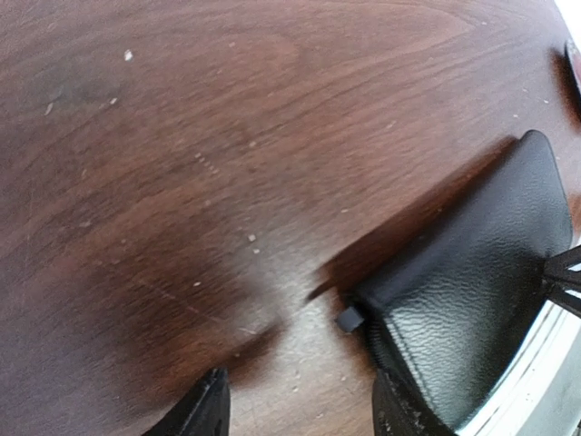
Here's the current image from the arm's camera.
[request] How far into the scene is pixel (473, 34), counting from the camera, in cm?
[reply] 18.8 centimetres
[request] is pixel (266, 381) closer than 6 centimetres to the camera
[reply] No
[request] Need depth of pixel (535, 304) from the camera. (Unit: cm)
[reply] 16.8 centimetres
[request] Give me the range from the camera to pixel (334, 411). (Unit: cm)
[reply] 13.7 centimetres
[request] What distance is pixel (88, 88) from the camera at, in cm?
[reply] 9.4 centimetres
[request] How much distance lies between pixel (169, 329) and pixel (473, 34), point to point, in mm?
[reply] 289 millimetres
